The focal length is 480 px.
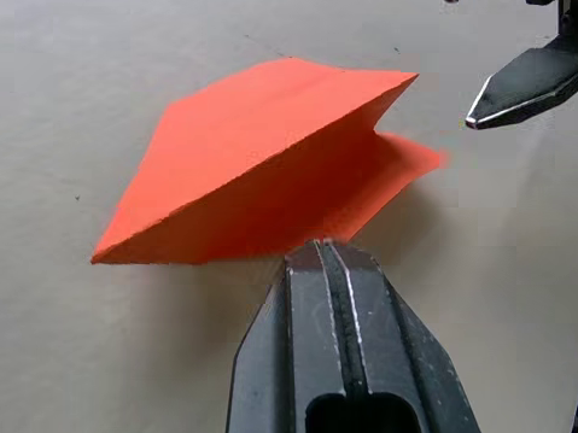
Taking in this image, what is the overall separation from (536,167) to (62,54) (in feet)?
0.715

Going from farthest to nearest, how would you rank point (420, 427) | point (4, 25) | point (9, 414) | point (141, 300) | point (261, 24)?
1. point (261, 24)
2. point (4, 25)
3. point (141, 300)
4. point (9, 414)
5. point (420, 427)

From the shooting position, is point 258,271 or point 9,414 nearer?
point 9,414

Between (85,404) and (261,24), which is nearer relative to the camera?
(85,404)

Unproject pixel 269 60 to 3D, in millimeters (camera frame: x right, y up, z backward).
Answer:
(-9, 69, -212)

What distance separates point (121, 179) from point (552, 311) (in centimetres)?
16.9

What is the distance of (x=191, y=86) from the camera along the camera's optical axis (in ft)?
0.631

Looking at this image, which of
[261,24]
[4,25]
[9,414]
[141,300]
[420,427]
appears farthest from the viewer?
[261,24]

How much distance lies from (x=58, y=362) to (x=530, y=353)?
0.514 ft

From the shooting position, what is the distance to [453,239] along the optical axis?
192mm

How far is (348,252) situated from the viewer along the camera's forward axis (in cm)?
8.2

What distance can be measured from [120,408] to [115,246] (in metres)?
0.043

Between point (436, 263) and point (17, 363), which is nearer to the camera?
point (17, 363)

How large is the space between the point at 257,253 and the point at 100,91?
0.087 m

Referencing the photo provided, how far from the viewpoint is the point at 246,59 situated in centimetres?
21.1

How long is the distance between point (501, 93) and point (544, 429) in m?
0.122

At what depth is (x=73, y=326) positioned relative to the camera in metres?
0.130

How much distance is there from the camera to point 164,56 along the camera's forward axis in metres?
0.195

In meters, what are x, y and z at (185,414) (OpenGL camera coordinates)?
(-0.028, -0.053, -0.127)

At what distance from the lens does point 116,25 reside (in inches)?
7.61

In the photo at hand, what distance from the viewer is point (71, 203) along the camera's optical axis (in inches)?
5.86

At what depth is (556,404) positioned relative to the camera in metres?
0.163

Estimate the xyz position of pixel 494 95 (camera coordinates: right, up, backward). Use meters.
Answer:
(0.080, 0.047, -0.186)
